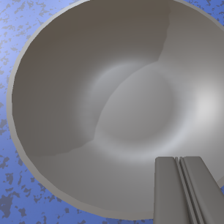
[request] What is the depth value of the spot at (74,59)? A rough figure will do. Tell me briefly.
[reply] Roughly 161 millimetres.
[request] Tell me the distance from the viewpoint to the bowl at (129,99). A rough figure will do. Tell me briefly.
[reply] It's roughly 157 millimetres from the lens.
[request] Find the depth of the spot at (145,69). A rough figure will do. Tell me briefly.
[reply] The camera is 164 millimetres from the spot at (145,69).
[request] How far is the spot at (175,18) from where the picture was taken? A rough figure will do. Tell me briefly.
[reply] Around 151 millimetres.
